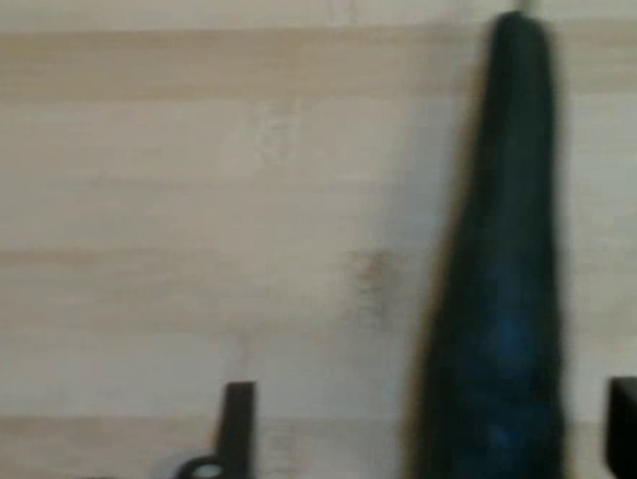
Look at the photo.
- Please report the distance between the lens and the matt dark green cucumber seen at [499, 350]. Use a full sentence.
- The matt dark green cucumber seen at [499, 350] sits 9.0in from the camera.
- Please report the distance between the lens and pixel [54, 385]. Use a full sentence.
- Pixel [54, 385] sits 9.7in from the camera.
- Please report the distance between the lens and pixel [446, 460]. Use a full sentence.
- Pixel [446, 460] sits 8.7in from the camera.
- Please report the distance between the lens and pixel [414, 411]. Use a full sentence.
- Pixel [414, 411] sits 9.5in from the camera.
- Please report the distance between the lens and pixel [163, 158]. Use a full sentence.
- Pixel [163, 158] sits 10.6in from the camera.
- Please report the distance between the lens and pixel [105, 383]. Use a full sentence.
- Pixel [105, 383] sits 9.7in from the camera.
